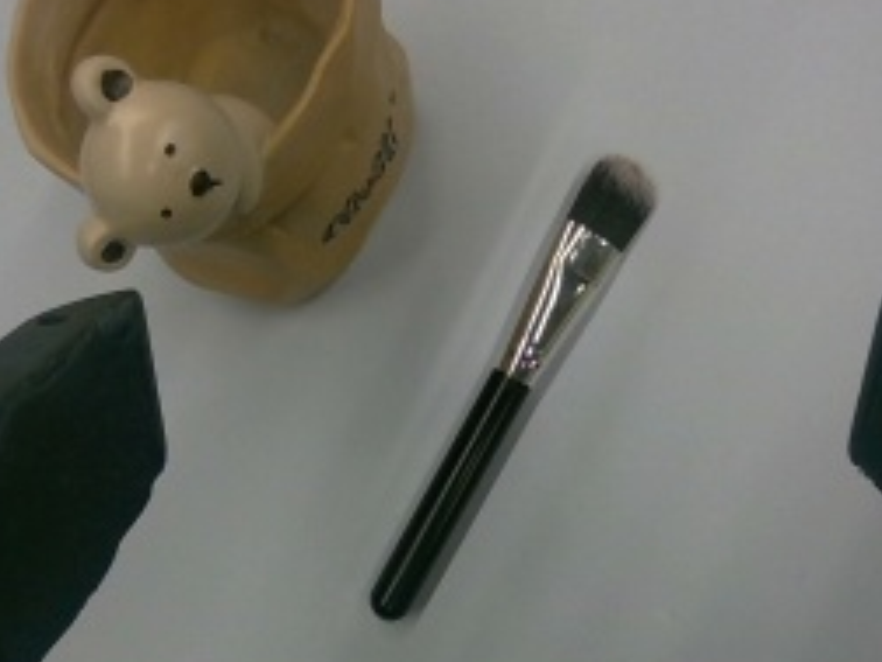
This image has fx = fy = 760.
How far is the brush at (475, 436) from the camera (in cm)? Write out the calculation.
Actual span ~ 14.1 cm
Edges: (375, 611), (634, 162)
Apparent span = sqrt((634 - 375)**2 + (611 - 162)**2) = 518 px
Distance = focal length * actual span / apparent span = 760 * 14.1 / 518 = 20.7 cm
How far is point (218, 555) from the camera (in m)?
0.217
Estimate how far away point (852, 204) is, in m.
0.207
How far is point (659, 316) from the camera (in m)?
0.210
